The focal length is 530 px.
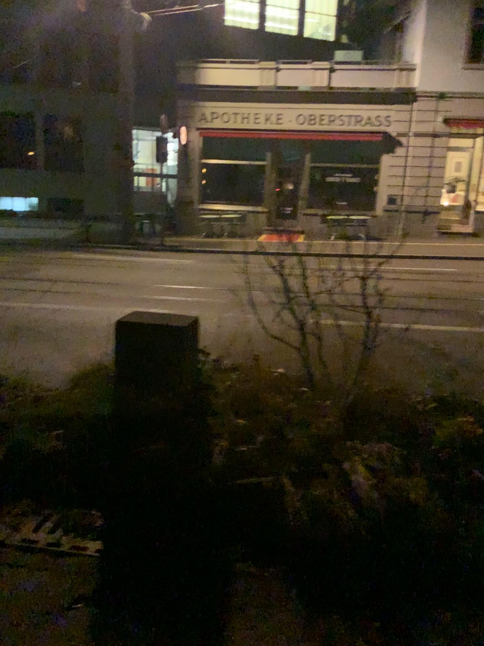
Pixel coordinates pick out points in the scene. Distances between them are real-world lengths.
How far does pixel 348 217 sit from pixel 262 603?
198cm

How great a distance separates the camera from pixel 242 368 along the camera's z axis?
3156 mm

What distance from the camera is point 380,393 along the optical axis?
298 centimetres

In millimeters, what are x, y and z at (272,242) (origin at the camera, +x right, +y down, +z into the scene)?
(154, -364, 2639)

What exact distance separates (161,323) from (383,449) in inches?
52.3

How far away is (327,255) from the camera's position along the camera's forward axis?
2.66 m

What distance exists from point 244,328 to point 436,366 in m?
1.09

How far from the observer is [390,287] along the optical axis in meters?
3.15

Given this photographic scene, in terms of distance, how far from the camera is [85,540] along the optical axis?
7.45 feet

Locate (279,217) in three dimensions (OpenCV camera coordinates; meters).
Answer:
(0.22, -0.56, 3.05)

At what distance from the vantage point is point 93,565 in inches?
83.6

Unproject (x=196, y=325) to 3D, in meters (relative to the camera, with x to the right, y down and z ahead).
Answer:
(-0.25, 0.05, 3.01)

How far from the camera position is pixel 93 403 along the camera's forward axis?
2996mm

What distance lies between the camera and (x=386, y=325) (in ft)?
9.75

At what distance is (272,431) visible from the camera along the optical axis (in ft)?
9.11
